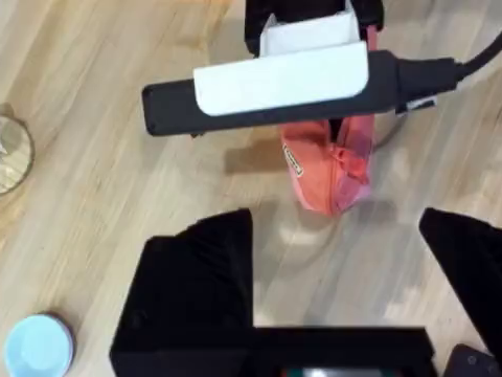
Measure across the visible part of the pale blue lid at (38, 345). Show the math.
Physical span: about 8.1 cm
Opposite edges: (5, 345), (72, 345)
Span in the image = 72 - 5 = 67 px
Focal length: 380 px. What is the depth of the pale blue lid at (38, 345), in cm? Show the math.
Distance = focal length * physical span / span in the image = 380 * 8.1 / 67 = 45.9 cm
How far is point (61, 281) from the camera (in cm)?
45.5
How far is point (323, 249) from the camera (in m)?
0.421
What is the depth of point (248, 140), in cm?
44.8
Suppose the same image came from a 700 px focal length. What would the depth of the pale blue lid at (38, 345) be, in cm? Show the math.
Distance = focal length * physical span / span in the image = 700 * 8.1 / 67 = 84.6 cm
